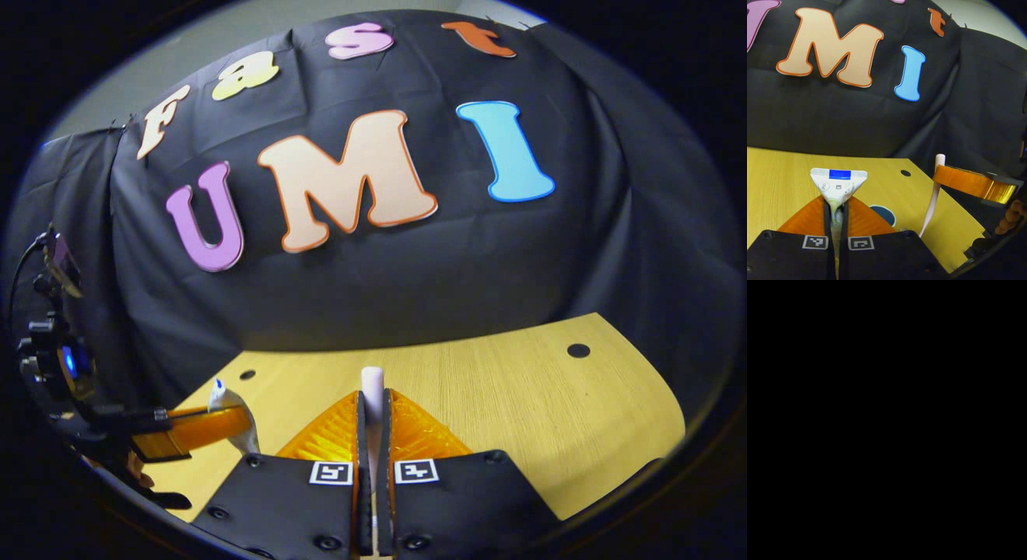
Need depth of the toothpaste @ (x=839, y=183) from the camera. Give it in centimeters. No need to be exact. 12 cm
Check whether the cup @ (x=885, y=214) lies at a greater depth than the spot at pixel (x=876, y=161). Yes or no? No
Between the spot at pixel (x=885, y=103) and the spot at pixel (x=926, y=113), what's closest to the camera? The spot at pixel (x=885, y=103)
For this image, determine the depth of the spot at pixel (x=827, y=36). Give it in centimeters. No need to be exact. 35 cm
